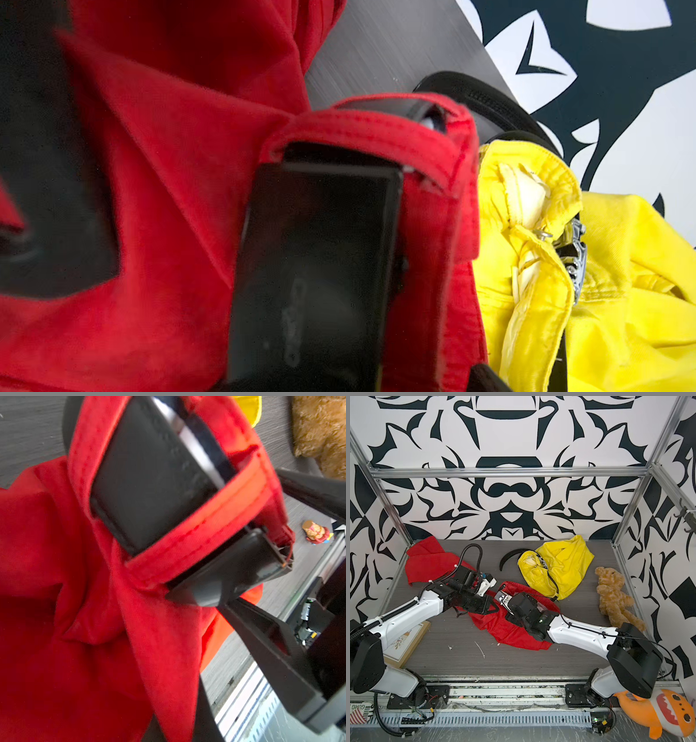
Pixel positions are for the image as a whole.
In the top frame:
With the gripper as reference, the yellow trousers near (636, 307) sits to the right.
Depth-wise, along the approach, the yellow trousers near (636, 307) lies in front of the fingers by 6 in.
